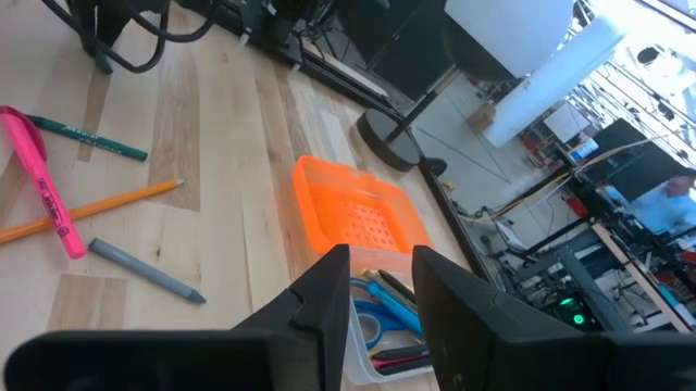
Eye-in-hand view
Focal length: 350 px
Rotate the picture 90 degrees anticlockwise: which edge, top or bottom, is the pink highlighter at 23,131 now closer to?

bottom

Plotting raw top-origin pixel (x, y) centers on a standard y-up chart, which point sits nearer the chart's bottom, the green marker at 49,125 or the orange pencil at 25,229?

the green marker

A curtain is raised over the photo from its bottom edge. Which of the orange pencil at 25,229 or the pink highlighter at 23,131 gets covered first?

the orange pencil

